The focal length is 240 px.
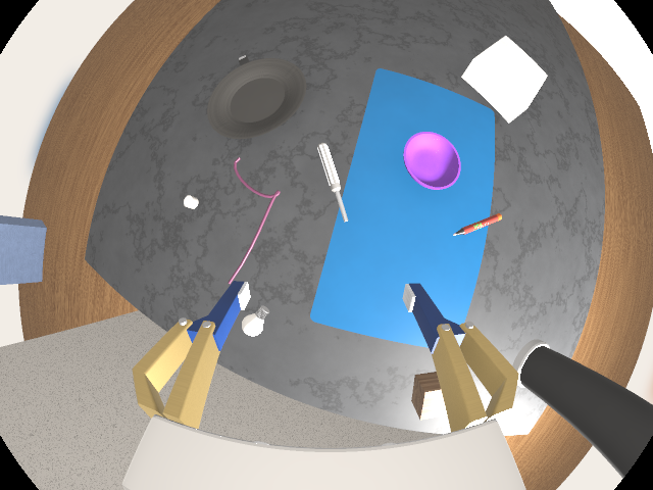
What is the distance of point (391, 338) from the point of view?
0.961ft

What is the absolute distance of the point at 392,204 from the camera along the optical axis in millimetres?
298

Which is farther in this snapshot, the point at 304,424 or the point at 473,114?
the point at 304,424

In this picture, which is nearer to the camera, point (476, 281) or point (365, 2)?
point (476, 281)

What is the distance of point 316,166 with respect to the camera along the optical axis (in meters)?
0.305

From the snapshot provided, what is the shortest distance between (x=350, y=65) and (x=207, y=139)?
262mm

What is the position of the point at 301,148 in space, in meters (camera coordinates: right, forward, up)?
(-0.035, 0.307, 0.134)

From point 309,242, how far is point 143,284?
1.003ft

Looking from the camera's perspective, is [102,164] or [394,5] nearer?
[394,5]

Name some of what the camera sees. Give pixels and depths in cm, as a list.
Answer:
- block (428, 396): 23.9 cm
- cap (191, 202): 29.9 cm
- screwdriver (332, 175): 29.0 cm
- bowl (432, 160): 29.2 cm
- pen (479, 225): 27.9 cm
- plug (243, 60): 31.1 cm

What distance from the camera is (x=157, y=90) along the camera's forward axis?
1.087 ft

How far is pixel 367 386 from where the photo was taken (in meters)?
0.293

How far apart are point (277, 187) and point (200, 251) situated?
0.484 ft

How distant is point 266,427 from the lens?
40.5cm

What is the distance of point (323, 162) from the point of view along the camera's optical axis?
0.293 meters

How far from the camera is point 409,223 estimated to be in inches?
11.64

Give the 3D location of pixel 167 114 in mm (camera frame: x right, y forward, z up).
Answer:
(-300, 326, 246)

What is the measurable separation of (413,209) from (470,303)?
160 millimetres
